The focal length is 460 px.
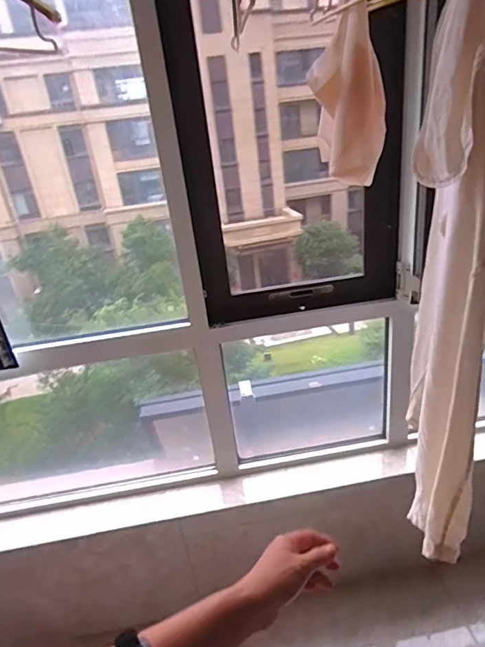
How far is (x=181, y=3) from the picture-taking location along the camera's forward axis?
43.43 inches

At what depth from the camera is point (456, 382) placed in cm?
60.7

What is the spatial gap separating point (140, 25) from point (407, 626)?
75.60 inches

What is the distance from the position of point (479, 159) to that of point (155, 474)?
54.38 inches

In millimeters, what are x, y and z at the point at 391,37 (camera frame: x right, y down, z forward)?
(352, -664, 1098)

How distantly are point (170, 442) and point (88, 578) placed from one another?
1.555 ft

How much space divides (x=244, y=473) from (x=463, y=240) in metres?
1.18

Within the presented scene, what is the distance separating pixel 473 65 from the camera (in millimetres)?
464

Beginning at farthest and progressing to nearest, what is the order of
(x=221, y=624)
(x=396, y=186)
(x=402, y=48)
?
1. (x=396, y=186)
2. (x=402, y=48)
3. (x=221, y=624)

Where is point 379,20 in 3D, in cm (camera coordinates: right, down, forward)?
(31.4, -68.5, 107.0)

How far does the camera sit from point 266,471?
1.53 metres

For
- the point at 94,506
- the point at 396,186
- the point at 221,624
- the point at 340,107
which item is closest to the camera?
the point at 221,624

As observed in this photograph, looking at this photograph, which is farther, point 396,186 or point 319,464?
point 319,464

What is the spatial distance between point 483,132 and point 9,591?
5.600 feet

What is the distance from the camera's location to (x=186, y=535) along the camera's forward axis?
4.687 feet

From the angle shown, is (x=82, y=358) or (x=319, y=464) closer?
(x=82, y=358)

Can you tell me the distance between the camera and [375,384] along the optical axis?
5.235 ft

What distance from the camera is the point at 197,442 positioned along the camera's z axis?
153.6 centimetres

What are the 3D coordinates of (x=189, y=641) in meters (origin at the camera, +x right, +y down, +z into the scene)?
(-0.050, 0.307, 0.434)

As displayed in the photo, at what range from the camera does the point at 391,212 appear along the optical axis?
1291mm

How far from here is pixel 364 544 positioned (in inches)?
58.00

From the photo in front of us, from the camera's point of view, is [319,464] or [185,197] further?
[319,464]

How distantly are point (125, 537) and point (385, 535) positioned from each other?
0.83 meters
